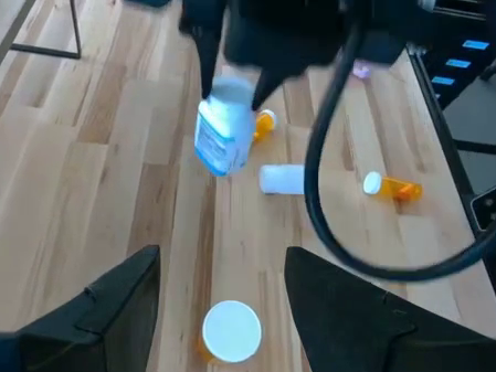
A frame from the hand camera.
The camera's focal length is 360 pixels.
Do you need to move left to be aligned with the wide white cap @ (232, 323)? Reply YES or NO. NO.
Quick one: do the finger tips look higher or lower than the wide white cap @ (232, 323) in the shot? Higher.
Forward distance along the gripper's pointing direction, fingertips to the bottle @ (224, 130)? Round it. 22 cm.
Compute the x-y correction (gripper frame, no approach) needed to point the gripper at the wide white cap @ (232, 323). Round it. Right by 2 cm, then down by 13 cm.
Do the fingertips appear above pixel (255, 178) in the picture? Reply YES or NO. NO.
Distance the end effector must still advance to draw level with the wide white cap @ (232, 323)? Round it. 13 cm.
